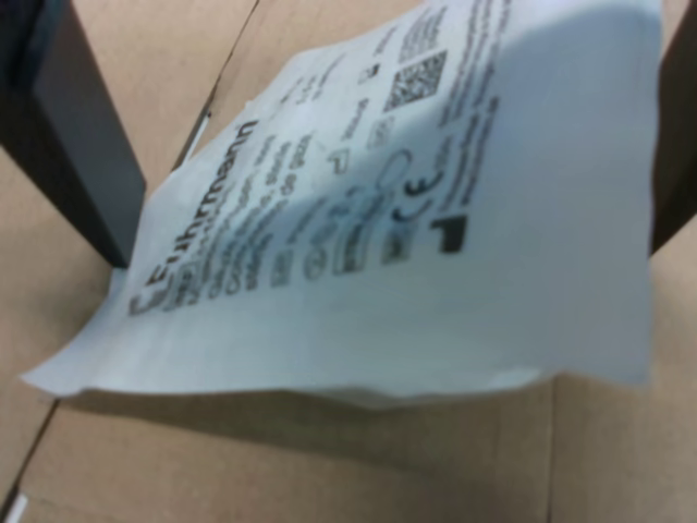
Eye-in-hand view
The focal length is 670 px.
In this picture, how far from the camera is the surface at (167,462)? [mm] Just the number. 99
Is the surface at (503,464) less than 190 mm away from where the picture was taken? yes
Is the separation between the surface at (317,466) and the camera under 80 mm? no
